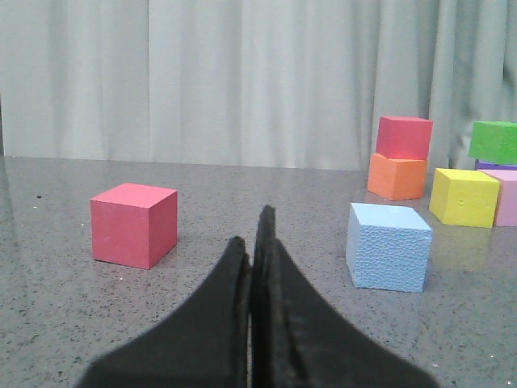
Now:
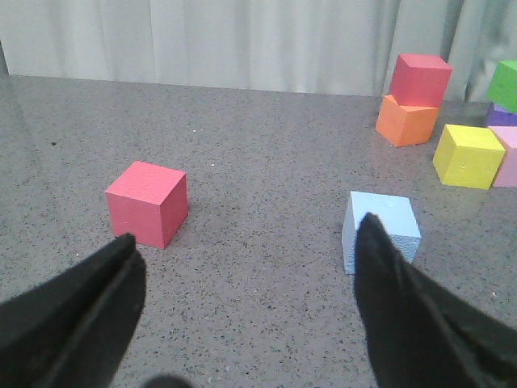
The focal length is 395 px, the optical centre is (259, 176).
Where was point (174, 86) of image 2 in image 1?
[167, 164]
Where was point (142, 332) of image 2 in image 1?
[118, 336]
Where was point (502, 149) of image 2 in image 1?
[497, 182]
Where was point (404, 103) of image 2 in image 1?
[392, 157]
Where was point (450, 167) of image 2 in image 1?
[448, 204]
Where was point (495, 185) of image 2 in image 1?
[498, 223]
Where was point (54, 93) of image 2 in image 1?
[47, 167]
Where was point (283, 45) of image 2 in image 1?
[272, 123]
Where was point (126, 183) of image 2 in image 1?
[113, 195]
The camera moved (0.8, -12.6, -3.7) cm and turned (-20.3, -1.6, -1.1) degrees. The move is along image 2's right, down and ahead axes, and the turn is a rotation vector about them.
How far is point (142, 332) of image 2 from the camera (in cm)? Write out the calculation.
In image 1: (118, 336)
Lens distortion: small
With the camera's turn undone = (118, 336) rotated by (20.3, 1.6, 1.1) degrees = (138, 185)
Disparity in y = 185 − 332 = -147 px
Pixels from centre = 185 − 176 = 9 px
Depth = (focal length × move down − pixels from centre × move ahead) / disparity = (395 × (-12.6) − 9 × (-3.7)) / (-147) = (-4977 − (-33.3)) / (-147) = -4943.7 / (-147) = 33.6 cm
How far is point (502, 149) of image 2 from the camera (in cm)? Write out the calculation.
In image 1: (497, 182)
Lens distortion: small
With the camera's turn undone = (497, 182) rotated by (20.3, 1.6, 1.1) degrees = (528, 41)
Disparity in y = 41 − 149 = -108 px
Pixels from centre = 41 − 176 = -135 px
Depth = (focal length × move down − pixels from centre × move ahead) / disparity = (395 × (-12.6) − (-135) × (-3.7)) / (-108) = (-4977 − 499.5) / (-108) = -5476.5 / (-108) = 50.7 cm
